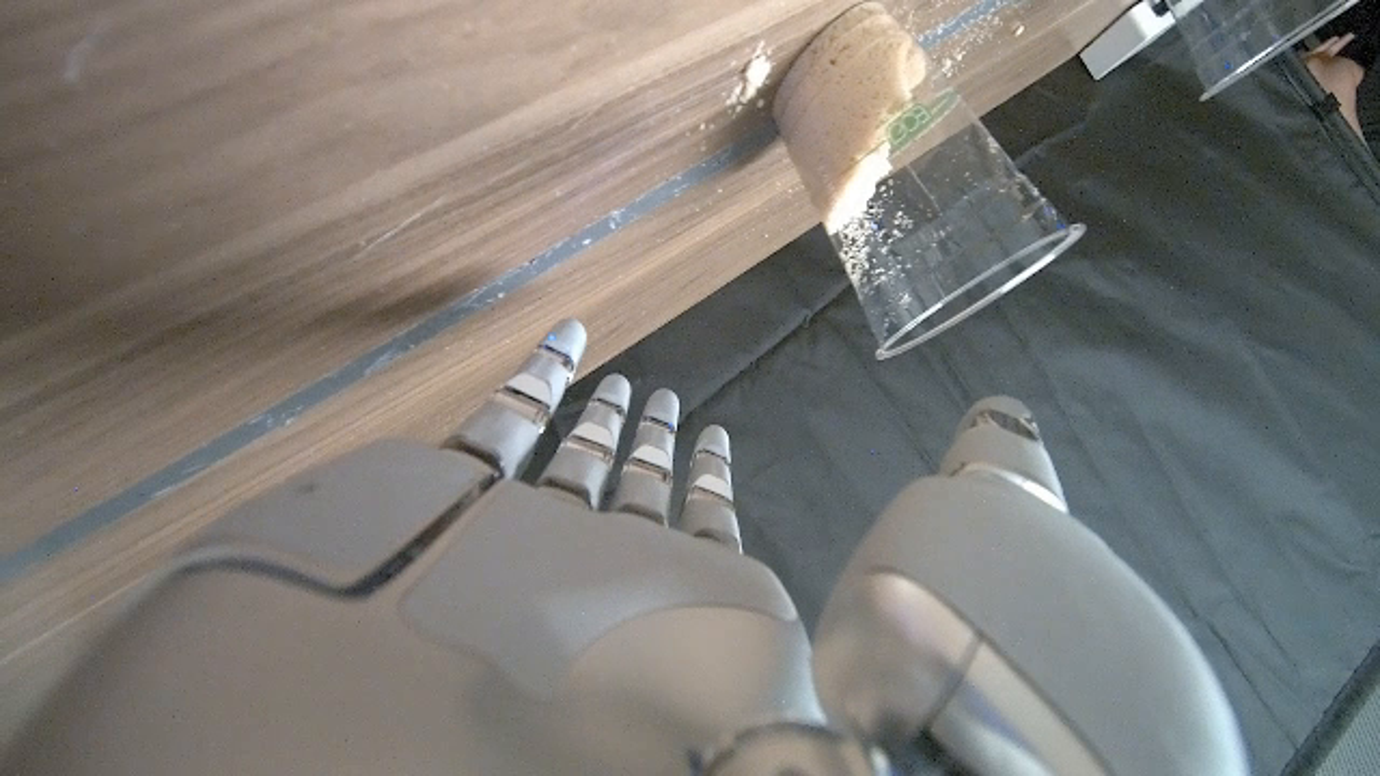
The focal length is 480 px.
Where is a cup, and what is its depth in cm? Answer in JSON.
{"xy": [945, 229], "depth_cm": 19.7}
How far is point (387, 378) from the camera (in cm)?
22.2
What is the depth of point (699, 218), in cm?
30.5
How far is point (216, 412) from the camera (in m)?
0.17
